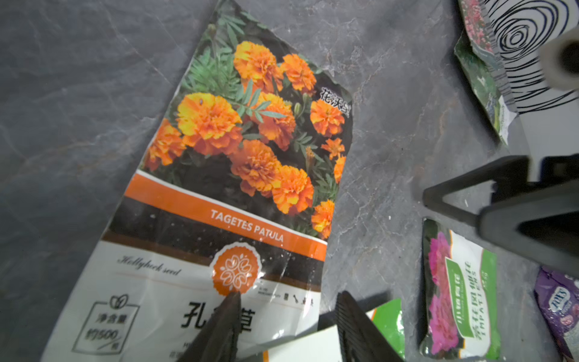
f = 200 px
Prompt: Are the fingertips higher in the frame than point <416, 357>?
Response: yes

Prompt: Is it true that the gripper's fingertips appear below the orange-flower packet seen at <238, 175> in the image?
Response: yes

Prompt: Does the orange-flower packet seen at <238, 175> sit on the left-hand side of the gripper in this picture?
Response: yes

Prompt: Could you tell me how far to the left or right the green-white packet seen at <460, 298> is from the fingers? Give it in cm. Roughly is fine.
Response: 16 centimeters to the right

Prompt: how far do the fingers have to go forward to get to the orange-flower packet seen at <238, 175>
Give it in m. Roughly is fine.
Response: 0.03 meters

